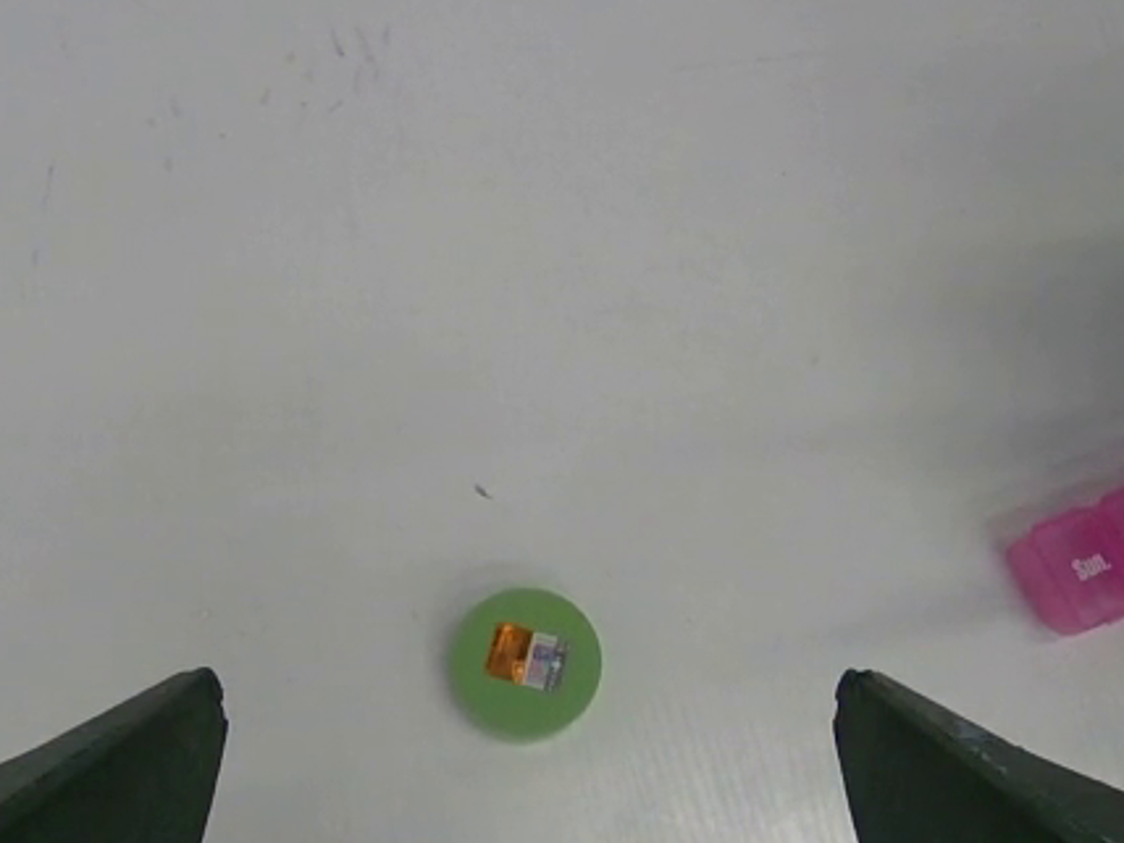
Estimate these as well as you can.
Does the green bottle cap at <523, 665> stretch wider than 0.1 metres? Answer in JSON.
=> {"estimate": false}
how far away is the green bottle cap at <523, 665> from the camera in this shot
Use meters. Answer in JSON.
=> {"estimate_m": 0.33}
